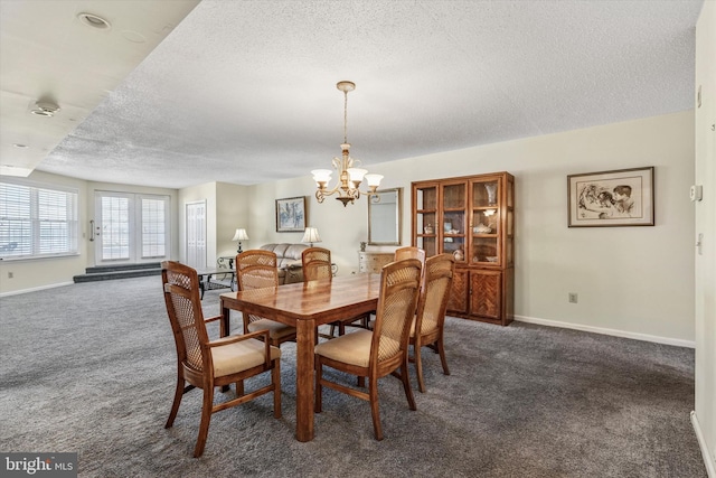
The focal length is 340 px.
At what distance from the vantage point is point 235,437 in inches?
76.6

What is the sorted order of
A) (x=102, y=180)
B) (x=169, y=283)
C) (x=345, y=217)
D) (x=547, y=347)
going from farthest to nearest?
(x=102, y=180), (x=345, y=217), (x=547, y=347), (x=169, y=283)

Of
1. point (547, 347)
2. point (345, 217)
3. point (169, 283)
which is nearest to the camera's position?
point (169, 283)

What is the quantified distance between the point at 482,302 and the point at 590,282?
121 cm

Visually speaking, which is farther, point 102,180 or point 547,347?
point 102,180

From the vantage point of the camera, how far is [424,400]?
2363 mm

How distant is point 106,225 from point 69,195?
1055 millimetres

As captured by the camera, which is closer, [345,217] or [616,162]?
[616,162]

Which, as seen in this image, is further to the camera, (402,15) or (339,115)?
(339,115)

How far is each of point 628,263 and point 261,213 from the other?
7.15 m

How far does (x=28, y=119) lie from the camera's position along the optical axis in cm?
322

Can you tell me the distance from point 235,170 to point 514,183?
4991 mm

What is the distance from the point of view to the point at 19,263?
6.47 metres

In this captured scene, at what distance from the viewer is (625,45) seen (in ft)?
7.43

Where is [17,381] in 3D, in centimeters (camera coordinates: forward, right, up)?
(266, -263, -110)

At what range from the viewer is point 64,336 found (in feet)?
12.5

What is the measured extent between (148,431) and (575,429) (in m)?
2.50

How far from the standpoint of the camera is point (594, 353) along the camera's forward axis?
3277mm

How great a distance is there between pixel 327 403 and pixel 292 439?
1.45 ft

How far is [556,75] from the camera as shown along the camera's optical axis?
8.84 feet

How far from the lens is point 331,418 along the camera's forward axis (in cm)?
214

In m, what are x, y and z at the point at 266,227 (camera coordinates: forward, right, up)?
(8.31, -2.20, 0.27)

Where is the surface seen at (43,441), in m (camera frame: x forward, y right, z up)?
(1.90, -1.74, -1.12)
